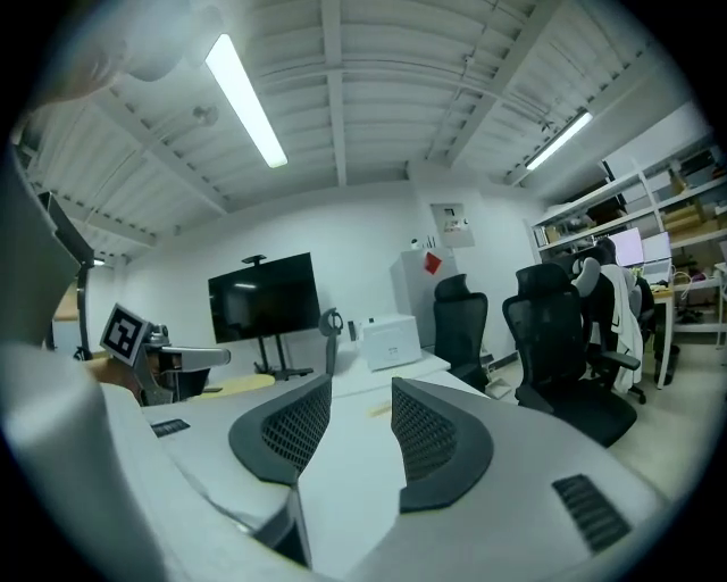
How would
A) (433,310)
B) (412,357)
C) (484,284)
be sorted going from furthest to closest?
1. (484,284)
2. (433,310)
3. (412,357)

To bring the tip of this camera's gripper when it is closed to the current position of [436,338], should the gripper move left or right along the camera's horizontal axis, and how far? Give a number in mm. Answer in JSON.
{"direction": "right", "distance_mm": 760}

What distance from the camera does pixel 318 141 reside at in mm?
1893

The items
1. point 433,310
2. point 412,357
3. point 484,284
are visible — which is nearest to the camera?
point 412,357

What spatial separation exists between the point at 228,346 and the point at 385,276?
2.695 meters

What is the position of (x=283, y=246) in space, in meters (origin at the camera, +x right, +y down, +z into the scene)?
(-1.191, -0.769, 2.509)

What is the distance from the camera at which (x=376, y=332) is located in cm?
108.6

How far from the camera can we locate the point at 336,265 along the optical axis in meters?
2.503

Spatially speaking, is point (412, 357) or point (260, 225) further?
point (260, 225)

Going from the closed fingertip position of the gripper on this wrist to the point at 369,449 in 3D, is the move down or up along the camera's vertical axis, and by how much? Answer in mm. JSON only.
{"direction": "down", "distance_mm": 479}

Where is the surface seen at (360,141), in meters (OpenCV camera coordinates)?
(0.023, -2.285, 2.042)

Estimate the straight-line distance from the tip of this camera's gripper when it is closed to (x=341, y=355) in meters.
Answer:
1.683

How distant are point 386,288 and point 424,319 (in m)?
0.918

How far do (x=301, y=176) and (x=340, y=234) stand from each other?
127.1 centimetres

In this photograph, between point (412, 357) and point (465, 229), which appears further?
point (465, 229)

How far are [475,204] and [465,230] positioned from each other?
67.9 centimetres

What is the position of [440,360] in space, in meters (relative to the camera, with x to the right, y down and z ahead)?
(0.516, 0.421, 0.990)

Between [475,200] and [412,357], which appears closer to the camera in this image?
[412,357]

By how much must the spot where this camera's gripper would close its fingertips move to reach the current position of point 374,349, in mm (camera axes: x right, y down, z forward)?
(105, 302, 973)

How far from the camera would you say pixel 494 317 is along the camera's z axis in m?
2.308

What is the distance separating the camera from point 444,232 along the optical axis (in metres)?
2.348

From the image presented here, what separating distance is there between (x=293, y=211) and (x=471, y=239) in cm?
294.4

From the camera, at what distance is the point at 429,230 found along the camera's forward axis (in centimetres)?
235.1

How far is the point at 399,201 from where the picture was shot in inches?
104.96

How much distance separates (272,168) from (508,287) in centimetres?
433.8

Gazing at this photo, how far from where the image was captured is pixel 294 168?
2268 millimetres

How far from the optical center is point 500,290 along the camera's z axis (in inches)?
93.24
